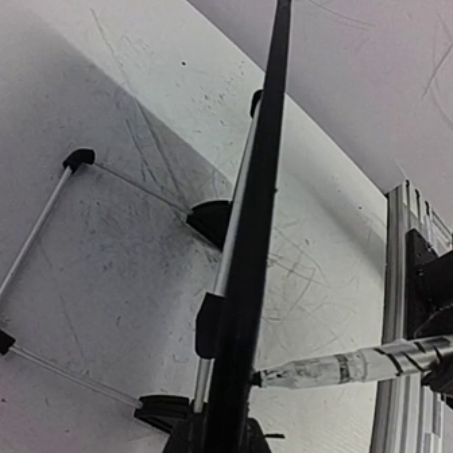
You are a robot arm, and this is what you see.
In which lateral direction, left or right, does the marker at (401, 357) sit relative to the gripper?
right
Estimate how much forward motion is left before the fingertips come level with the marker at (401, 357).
about 24 millimetres
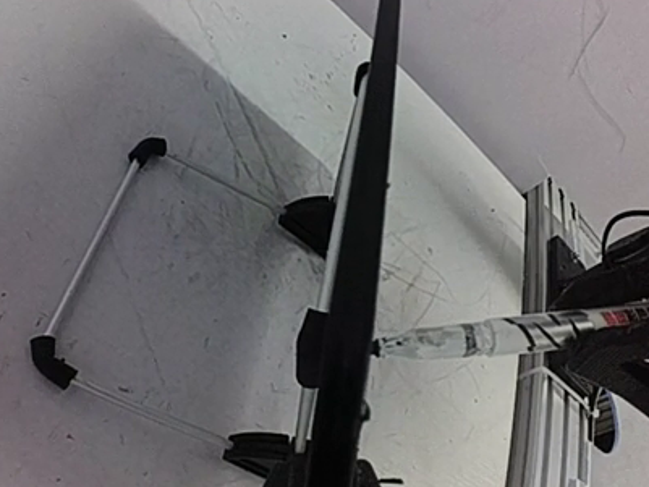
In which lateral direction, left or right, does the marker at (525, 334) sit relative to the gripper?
right
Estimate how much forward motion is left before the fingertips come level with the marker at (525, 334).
about 43 millimetres
